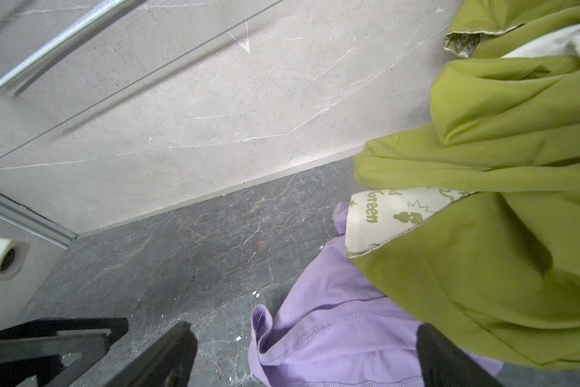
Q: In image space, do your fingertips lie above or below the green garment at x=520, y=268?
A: Below
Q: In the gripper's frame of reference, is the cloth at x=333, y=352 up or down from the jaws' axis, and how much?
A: 13.3 centimeters down
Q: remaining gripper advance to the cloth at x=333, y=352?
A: Approximately 7.4 centimeters
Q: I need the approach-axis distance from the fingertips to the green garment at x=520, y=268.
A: Approximately 6.6 centimeters
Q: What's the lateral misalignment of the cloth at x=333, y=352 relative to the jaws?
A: 2.9 centimeters to the right
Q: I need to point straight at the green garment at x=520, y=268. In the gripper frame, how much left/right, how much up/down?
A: 16.0 centimeters to the right, 2.8 centimeters down
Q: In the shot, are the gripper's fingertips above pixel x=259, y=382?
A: Yes
